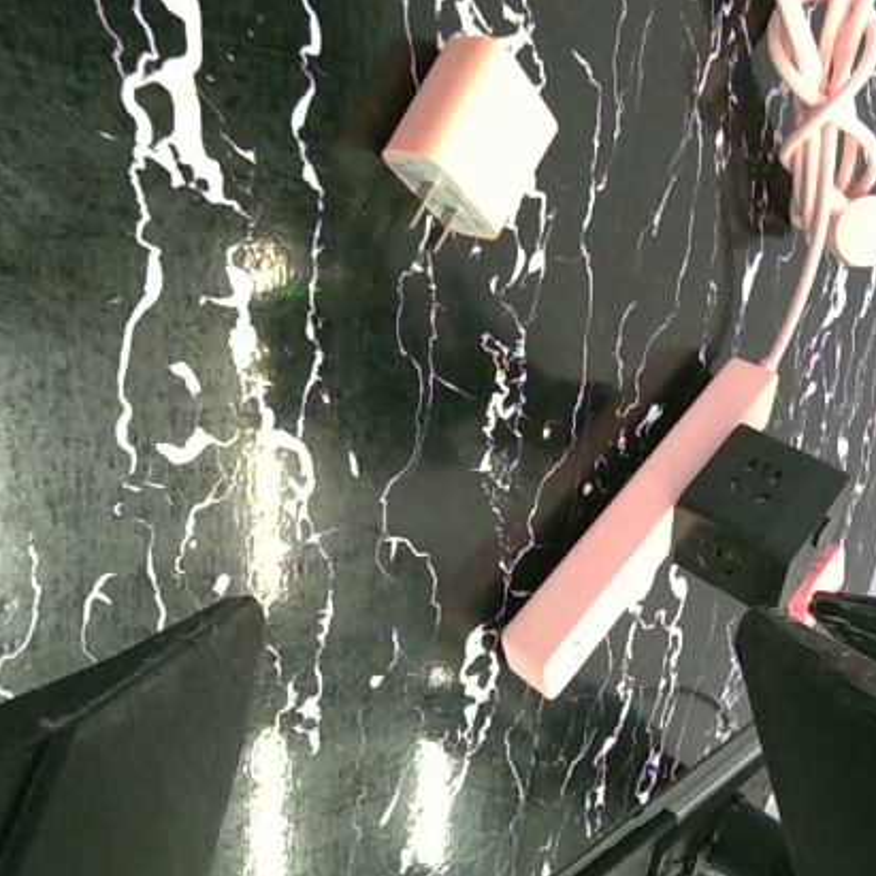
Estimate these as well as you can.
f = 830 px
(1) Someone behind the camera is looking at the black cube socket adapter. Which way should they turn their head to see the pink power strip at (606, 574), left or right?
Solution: left
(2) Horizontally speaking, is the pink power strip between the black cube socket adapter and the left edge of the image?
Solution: yes
